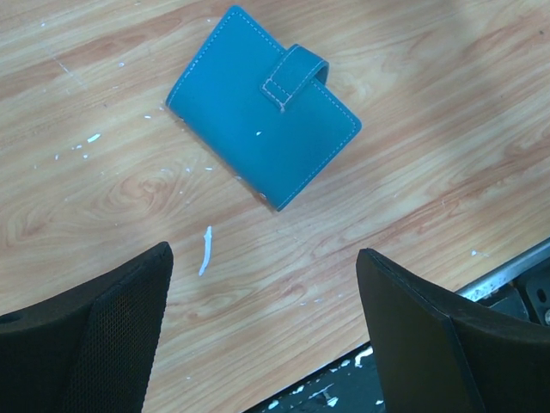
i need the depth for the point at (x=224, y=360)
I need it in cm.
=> About 25.1 cm.
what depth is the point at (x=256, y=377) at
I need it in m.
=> About 0.254 m.
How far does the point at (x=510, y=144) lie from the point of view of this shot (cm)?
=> About 29.8 cm.
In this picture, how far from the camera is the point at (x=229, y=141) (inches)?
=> About 9.3 in.
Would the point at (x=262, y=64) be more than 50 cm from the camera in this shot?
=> No.
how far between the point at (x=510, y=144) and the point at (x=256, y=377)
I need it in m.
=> About 0.265 m.
